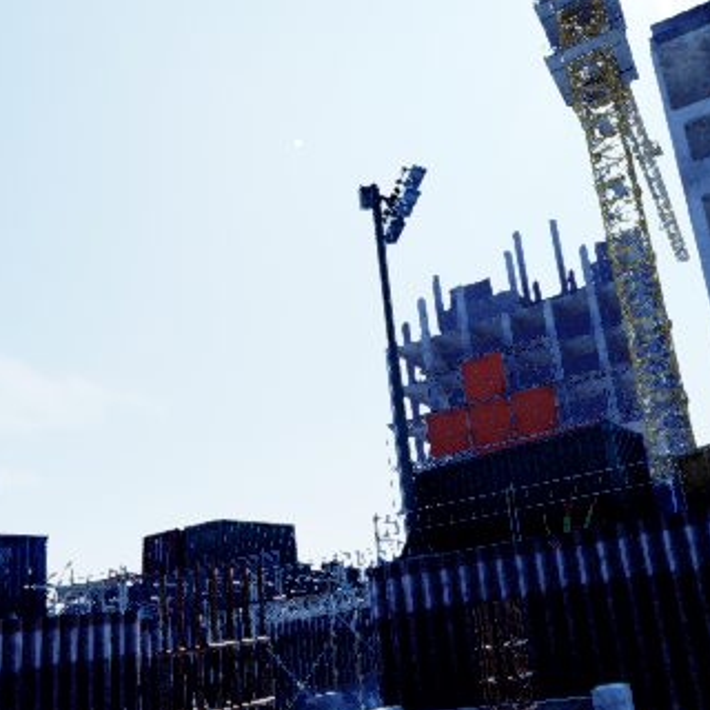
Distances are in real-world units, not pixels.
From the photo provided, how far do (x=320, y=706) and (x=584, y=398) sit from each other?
149 feet

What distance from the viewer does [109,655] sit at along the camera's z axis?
20.9m

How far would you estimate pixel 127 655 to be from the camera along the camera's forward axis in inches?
845

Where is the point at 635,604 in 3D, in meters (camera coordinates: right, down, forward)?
(6.14, 5.48, 14.18)

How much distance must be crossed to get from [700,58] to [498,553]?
31215 millimetres

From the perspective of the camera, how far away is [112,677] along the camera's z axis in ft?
68.3

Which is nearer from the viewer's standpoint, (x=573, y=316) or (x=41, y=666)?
(x=41, y=666)

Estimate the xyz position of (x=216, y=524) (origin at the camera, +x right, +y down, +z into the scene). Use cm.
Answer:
(-693, 922, 3902)

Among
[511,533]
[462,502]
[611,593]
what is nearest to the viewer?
[611,593]

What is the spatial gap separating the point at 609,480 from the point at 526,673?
8.84 meters

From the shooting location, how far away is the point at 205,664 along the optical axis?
28680mm

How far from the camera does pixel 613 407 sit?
54.6 m

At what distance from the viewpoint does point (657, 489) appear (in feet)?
85.4

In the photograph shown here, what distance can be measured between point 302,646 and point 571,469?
21248 millimetres

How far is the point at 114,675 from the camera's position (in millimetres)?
20890

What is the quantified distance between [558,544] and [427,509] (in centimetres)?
493

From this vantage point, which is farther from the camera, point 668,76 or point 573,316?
point 573,316

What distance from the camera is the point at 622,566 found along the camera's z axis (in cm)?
1459

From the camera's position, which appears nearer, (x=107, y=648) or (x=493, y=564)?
(x=493, y=564)

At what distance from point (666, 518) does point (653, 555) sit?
885mm

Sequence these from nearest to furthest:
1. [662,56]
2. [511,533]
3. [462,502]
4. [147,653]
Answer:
[511,533]
[462,502]
[147,653]
[662,56]

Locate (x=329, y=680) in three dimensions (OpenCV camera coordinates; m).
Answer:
(-1.06, 16.10, 34.37)

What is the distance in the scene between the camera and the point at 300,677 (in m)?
32.6
